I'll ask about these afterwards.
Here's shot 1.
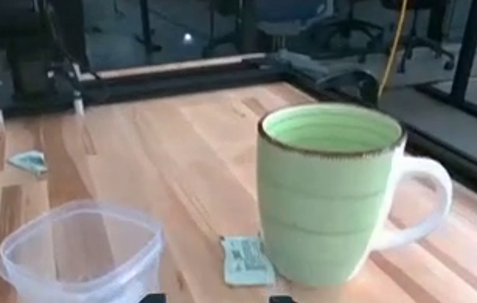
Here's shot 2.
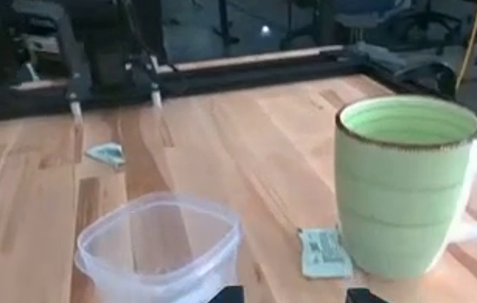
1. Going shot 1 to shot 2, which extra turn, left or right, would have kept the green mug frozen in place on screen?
right
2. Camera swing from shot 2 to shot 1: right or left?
right
